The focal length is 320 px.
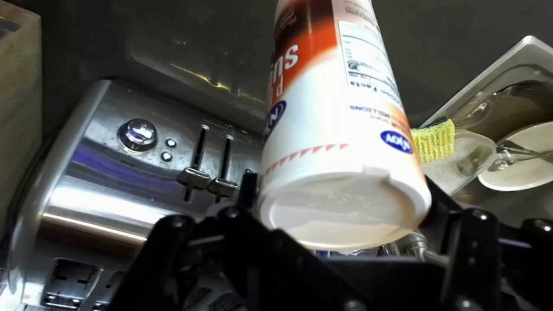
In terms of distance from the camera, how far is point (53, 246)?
0.919 ft

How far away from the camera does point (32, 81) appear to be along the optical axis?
367 mm

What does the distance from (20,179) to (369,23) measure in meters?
0.469

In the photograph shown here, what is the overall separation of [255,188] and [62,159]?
238 mm

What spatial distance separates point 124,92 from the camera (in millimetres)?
358

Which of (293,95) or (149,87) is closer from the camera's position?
(293,95)

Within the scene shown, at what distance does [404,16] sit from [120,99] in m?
0.324

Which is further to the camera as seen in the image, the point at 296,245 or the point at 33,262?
the point at 33,262

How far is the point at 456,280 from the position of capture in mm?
79

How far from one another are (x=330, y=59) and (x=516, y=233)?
105 mm

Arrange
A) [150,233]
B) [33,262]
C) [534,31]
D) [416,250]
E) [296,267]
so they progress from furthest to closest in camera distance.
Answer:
1. [416,250]
2. [534,31]
3. [33,262]
4. [150,233]
5. [296,267]

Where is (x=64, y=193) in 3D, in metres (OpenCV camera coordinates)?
(-0.185, 0.032, 0.275)

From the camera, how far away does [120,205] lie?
29.6 cm

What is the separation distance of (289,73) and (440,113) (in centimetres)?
35.5

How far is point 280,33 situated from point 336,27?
0.041 metres

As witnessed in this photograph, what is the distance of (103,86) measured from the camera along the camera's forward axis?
0.348 metres

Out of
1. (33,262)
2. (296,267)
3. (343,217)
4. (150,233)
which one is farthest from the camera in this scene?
(33,262)

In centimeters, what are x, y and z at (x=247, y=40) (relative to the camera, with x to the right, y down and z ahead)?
(-3.4, -13.2, 36.3)

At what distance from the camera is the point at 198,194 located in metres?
0.340

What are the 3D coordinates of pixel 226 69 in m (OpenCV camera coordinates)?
(-0.062, -0.106, 0.389)

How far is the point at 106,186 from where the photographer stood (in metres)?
0.295

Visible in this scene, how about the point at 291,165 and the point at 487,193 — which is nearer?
the point at 291,165

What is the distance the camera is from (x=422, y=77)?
1.322ft
